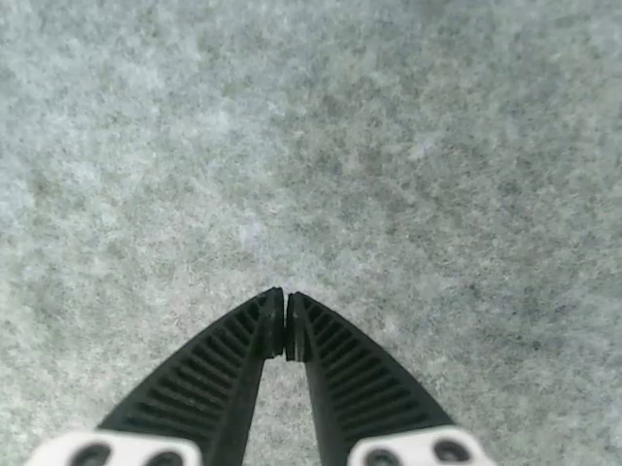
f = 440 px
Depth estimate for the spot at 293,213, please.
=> 14.5 cm
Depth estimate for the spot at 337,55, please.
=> 13.3 cm
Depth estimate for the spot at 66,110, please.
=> 14.0 cm
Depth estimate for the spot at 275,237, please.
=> 14.7 cm
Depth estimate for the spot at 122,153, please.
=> 14.2 cm
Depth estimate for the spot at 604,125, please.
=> 13.5 cm
